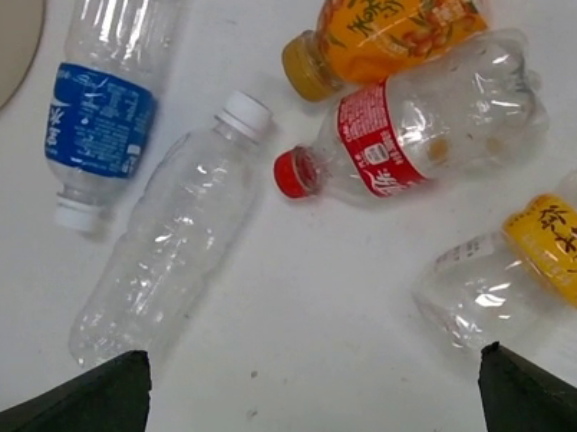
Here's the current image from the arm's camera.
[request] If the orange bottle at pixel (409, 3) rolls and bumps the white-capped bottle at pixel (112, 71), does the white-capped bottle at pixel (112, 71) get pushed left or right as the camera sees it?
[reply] Left.
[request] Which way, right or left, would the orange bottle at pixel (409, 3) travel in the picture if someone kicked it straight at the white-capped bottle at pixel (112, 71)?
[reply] Left.
